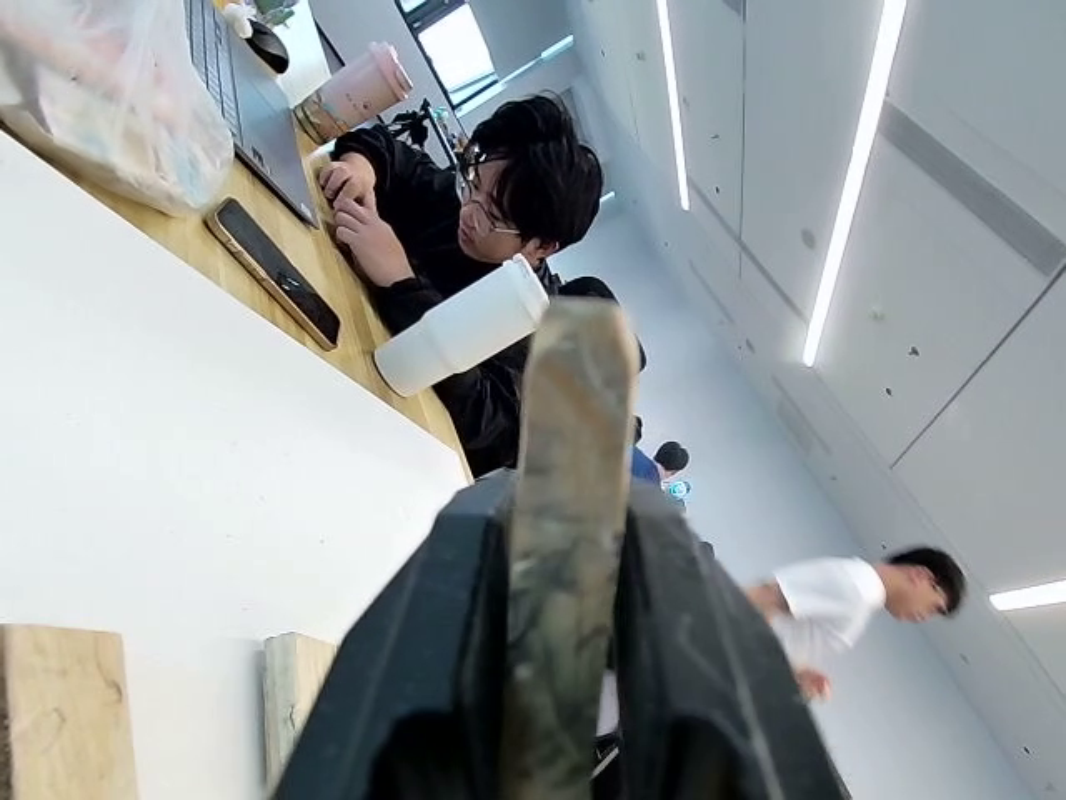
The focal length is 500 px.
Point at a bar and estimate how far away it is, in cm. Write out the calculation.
Location: (567, 502)
Edges: (508, 544), (619, 556)
Size in the image = √((619 − 508)² + (556 − 544)²) = 112 px
True size ≈ 1.4 cm
Distance from the camera = focal length × true size ÷ size in the image = 500 × 1.4 ÷ 112 = 6.2 cm
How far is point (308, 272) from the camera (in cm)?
55.6
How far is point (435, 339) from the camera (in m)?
0.59
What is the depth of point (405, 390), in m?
0.62
